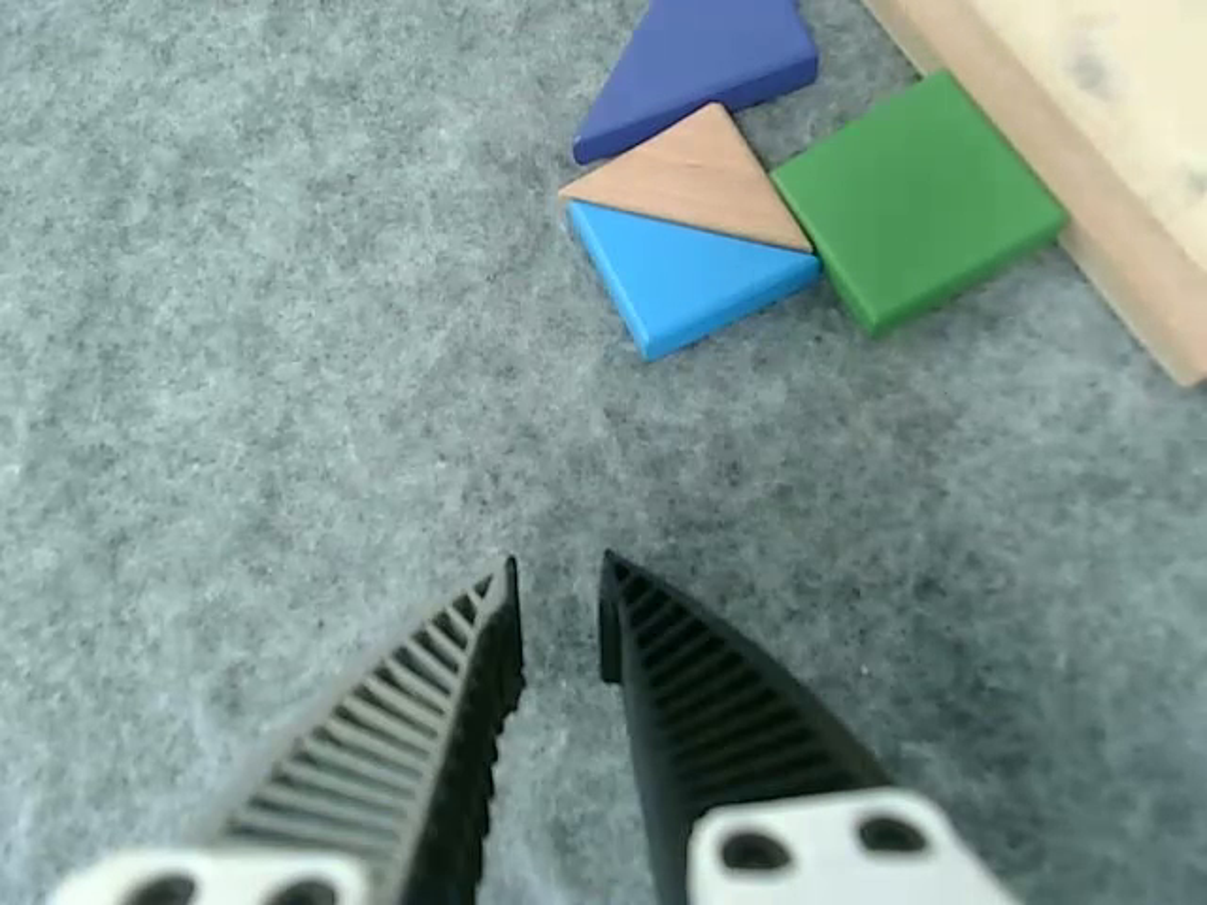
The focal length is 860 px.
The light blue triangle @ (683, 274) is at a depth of one hundred fifty-one millimetres.
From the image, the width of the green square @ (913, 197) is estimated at thirty-seven millimetres.
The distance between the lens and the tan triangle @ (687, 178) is one hundred fifty-five millimetres.
